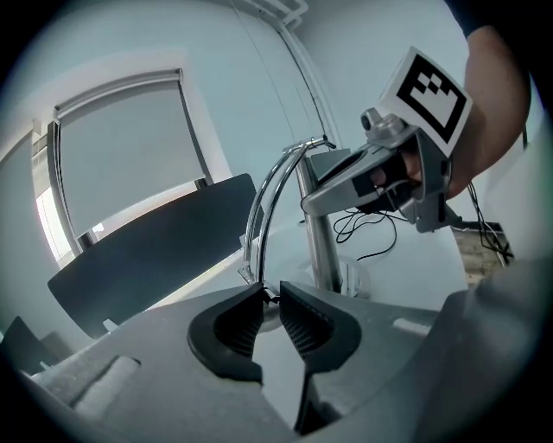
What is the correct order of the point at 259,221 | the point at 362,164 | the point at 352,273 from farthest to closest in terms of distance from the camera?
the point at 259,221 → the point at 352,273 → the point at 362,164

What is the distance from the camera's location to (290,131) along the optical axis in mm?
760

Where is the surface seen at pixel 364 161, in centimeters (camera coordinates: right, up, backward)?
(7.6, 5.1, -9.4)

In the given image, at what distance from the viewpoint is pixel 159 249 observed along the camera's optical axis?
28.5cm

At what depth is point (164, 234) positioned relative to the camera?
0.295m

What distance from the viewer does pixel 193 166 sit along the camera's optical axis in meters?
0.579

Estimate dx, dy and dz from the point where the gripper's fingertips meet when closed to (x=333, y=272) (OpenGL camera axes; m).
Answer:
(0.072, -0.020, -0.057)

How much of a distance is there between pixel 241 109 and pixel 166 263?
2.342ft

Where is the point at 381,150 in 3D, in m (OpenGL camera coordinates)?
(0.089, 0.059, -0.084)

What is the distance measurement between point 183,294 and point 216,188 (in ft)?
1.160

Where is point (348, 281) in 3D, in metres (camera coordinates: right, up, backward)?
(0.128, -0.108, -0.200)

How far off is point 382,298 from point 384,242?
16.2 cm

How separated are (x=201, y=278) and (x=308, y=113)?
1.333 meters

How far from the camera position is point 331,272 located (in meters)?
0.167

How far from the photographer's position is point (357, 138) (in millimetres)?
1086

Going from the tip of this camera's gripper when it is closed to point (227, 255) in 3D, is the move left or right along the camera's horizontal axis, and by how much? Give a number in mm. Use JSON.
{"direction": "left", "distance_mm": 172}

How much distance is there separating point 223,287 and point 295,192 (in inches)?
24.88

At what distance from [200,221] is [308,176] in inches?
13.65

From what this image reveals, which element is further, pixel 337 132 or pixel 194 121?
pixel 337 132

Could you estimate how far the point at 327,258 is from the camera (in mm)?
163

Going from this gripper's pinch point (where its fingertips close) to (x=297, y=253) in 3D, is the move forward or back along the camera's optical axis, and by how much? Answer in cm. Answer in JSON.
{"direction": "forward", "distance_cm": 25.0}

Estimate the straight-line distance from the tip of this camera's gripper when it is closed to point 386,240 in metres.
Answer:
0.311

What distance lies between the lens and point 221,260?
1.338ft

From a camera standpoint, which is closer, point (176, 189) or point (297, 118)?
point (176, 189)

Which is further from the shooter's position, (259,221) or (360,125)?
(360,125)

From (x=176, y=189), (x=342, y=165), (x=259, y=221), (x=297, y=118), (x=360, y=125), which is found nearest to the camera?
(x=342, y=165)

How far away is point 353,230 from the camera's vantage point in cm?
35.6
